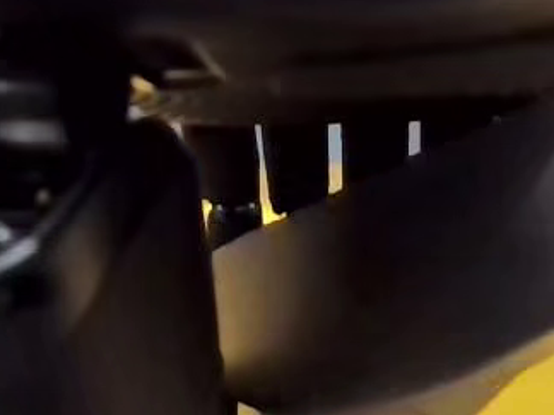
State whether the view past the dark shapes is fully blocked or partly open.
Partly open, through narrow gaps.

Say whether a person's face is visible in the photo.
No, none is visible.

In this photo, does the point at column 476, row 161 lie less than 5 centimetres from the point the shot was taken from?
no

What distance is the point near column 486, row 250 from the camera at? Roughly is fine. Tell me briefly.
About 7 centimetres.

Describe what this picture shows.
A dark, blurry close-up of large black and brownish shapes, with narrow bright gaps between dark upright pieces and some yellow showing behind.

